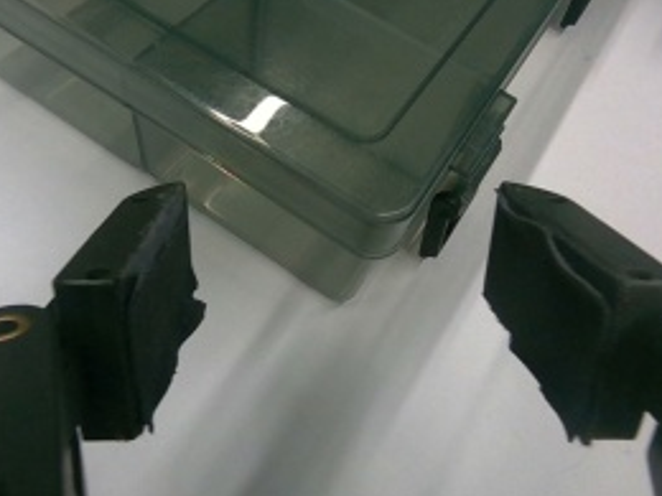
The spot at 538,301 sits 8cm from the camera.
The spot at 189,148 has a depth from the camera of 12cm.
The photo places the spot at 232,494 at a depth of 11cm.
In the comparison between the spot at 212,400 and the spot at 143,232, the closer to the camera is the spot at 143,232.
